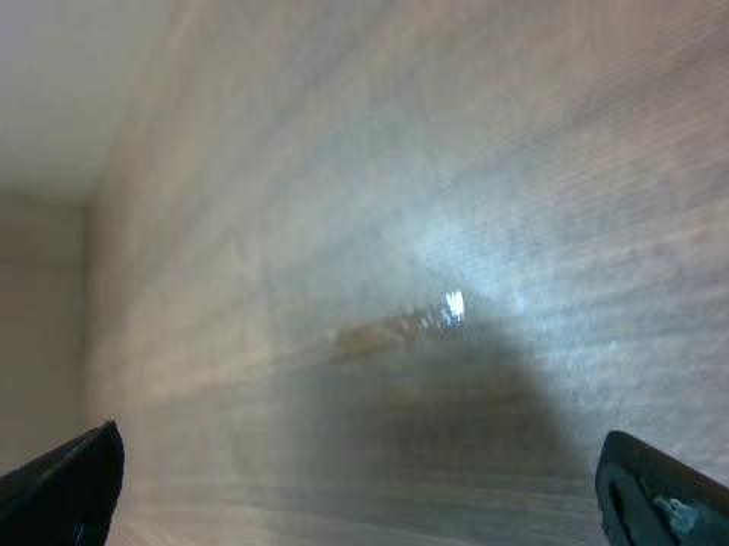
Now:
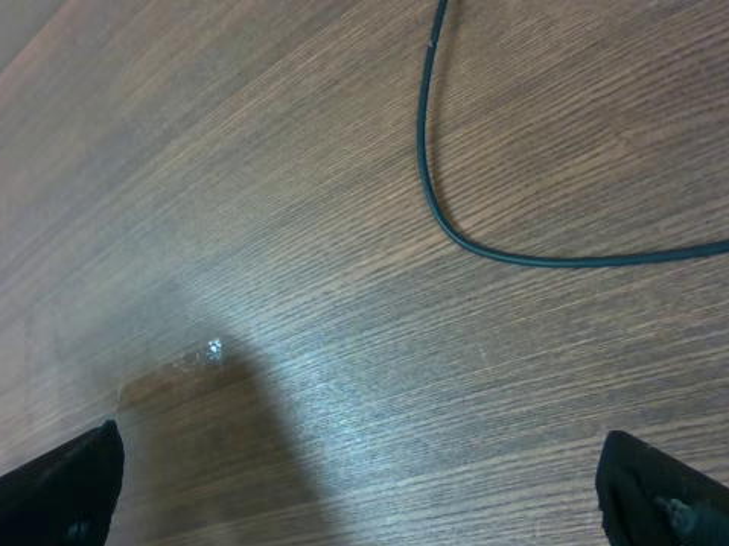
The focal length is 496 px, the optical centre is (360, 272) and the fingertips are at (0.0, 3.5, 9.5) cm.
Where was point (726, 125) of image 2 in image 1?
out of view
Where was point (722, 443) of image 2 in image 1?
out of view
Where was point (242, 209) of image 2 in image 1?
[503, 106]
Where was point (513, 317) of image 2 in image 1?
out of view
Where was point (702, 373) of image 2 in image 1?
out of view
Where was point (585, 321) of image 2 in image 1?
out of view
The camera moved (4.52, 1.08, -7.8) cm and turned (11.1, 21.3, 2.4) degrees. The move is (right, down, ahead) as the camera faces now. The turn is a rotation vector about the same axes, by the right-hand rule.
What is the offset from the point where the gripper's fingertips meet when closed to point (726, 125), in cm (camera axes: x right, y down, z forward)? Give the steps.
In image 1: out of view, so can't triangulate
Estimated depth ≈ 16.6 cm
Right of the camera ≈ 12.4 cm
Down from the camera ≈ -5.0 cm
Offset = (right, down, depth) − fingertips = (12.4, -5.0, 16.6) − (0.0, 3.5, 9.5) = (12.4, -8.5, 7.1) cm
Would closing now pinch that exact spot? no
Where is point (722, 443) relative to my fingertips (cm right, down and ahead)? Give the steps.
In image 1: out of view, so can't triangulate
Estimated depth ≈ 15.0 cm
Right of the camera ≈ 11.1 cm
Down from the camera ≈ 5.2 cm
Offset = (right, down, depth) − fingertips = (11.1, 5.2, 15.0) − (0.0, 3.5, 9.5) = (11.1, 1.7, 5.5) cm
Would closing now pinch that exact spot? no
